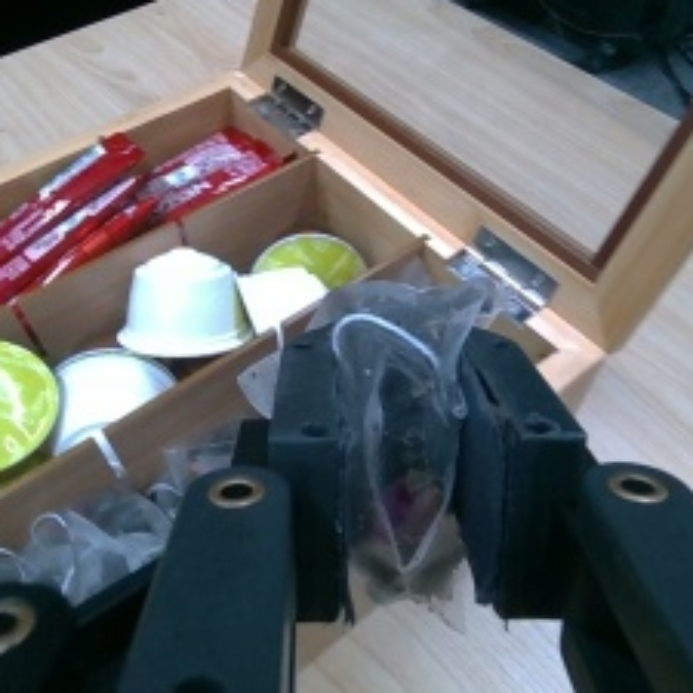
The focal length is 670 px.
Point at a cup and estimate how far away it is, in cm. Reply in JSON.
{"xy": [186, 324], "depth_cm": 24.6}
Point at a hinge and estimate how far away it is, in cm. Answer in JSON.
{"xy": [491, 260], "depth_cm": 25.2}
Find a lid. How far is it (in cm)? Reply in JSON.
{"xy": [599, 186], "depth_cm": 23.5}
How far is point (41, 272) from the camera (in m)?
0.27
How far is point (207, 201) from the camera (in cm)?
29.3
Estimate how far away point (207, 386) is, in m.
0.23
